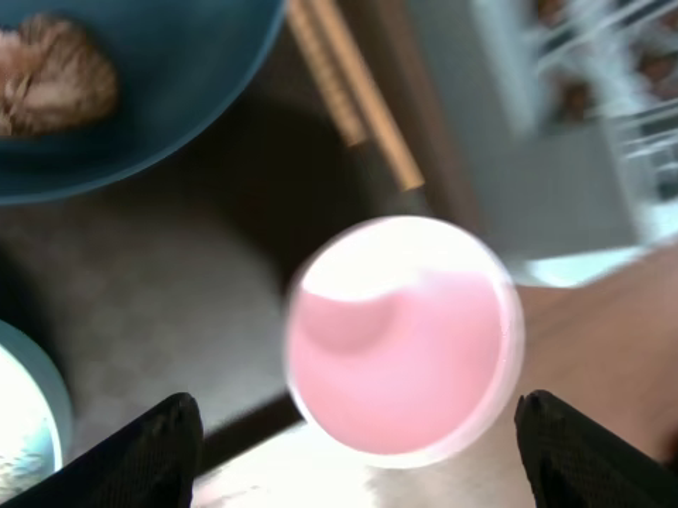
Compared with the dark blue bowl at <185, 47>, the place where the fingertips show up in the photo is lower.
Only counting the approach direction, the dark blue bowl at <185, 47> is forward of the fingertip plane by 14.4 cm.
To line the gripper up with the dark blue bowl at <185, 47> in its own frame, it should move 7.5 cm to the left and 6.6 cm up.
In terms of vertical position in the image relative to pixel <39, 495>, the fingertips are further up.
